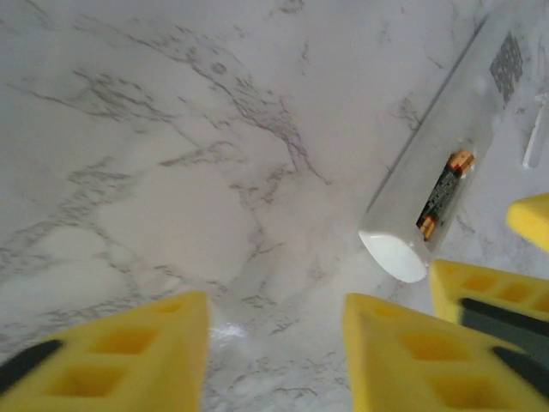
The distance between the lens and pixel 311,104 is 5.8 inches.
Straight-line distance, pixel 298,259 to pixel 374,190: 2.3 inches.
From the lens, pixel 153,180 is about 4.5 inches away.
Looking at pixel 298,259 and pixel 103,128, what sits nearer the lens is pixel 103,128.
Measured from the camera, pixel 109,142 is 4.2 inches away.
Pixel 374,190 has a depth from the camera of 7.0 inches.
Relative to the camera, pixel 418,184 sits at a depth of 6.6 inches.
